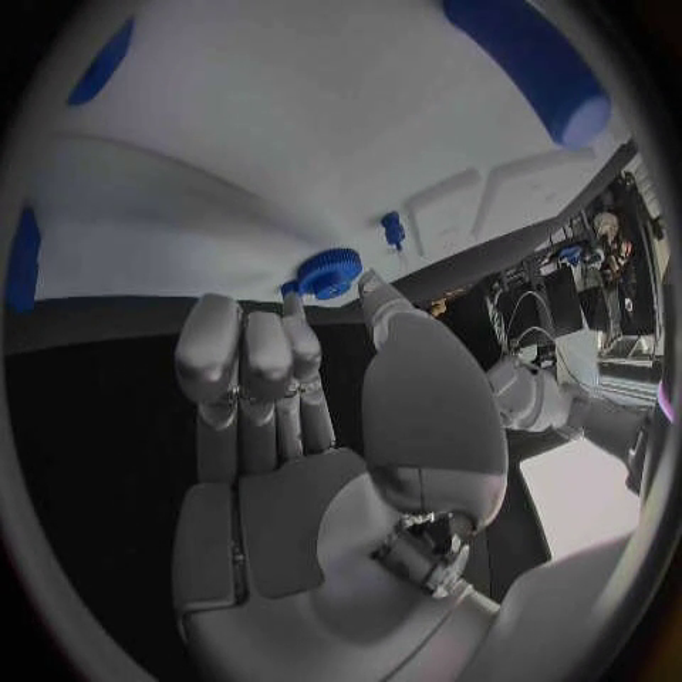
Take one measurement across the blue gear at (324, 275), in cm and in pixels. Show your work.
Actual span: about 5.5 cm
Opposite edges: (299, 284), (361, 263)
Span in the image = sqrt((361 - 299)^2 + (284 - 263)^2) = 65 px
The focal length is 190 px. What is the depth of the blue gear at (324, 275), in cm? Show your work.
Distance from the camera = focal length * actual span / span in the image = 190 * 5.5 / 65 = 16.1 cm
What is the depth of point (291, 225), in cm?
10.4
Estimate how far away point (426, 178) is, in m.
0.090
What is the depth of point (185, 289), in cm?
11.7
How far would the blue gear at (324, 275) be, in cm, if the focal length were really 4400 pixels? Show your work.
Distance from the camera = focal length * actual span / span in the image = 4400 * 5.5 / 65 = 372.3 cm
